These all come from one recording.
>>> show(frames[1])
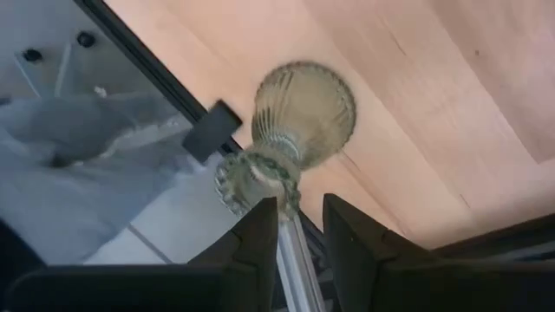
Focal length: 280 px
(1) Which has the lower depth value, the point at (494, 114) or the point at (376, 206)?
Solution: point at (494, 114)
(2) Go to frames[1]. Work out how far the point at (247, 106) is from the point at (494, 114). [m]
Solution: 0.148
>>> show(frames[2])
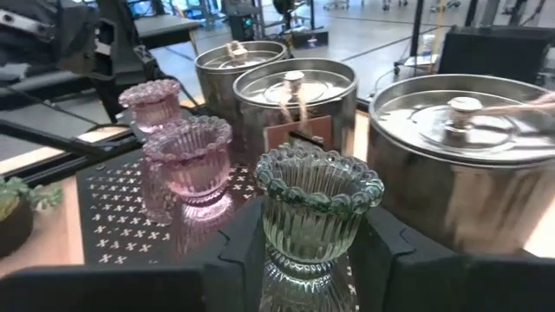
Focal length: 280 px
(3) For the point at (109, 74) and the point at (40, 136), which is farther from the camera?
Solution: point at (40, 136)
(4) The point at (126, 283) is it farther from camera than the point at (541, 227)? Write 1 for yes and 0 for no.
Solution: 0
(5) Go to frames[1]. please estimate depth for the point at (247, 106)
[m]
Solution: 0.199
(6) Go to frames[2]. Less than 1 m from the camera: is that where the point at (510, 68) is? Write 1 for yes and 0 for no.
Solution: 0
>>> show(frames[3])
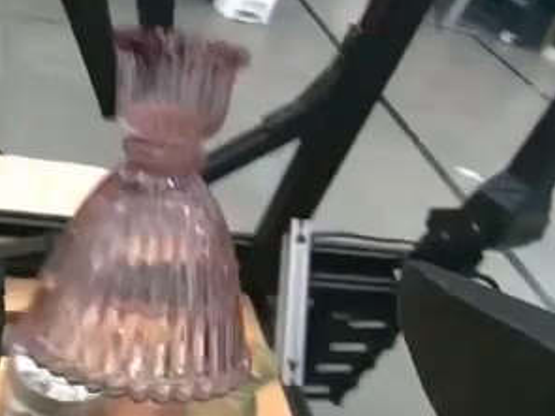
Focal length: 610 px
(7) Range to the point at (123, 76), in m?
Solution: 0.191
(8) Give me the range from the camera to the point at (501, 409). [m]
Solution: 0.088
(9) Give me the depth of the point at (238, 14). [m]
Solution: 3.276
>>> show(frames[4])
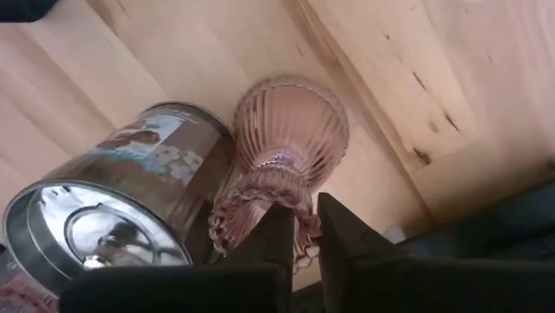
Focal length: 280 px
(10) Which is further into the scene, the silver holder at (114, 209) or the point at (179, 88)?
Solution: point at (179, 88)
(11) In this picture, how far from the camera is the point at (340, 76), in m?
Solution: 0.154
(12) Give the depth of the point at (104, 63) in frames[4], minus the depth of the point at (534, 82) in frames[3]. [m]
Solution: -4.227
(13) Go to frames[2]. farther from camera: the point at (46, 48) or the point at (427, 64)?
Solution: point at (427, 64)
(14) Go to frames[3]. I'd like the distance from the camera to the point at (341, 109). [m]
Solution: 0.537
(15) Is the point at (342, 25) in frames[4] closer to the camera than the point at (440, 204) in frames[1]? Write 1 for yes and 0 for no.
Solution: 1
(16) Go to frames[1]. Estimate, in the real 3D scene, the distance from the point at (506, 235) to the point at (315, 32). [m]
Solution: 0.177
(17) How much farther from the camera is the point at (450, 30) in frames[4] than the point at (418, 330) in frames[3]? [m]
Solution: 0.033
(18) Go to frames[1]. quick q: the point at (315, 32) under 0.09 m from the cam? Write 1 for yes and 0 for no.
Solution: 0
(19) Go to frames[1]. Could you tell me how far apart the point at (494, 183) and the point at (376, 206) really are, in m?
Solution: 0.073
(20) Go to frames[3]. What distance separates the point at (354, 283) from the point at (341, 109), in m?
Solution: 0.256
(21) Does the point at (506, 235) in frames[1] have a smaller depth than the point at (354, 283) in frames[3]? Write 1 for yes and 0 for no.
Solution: 1
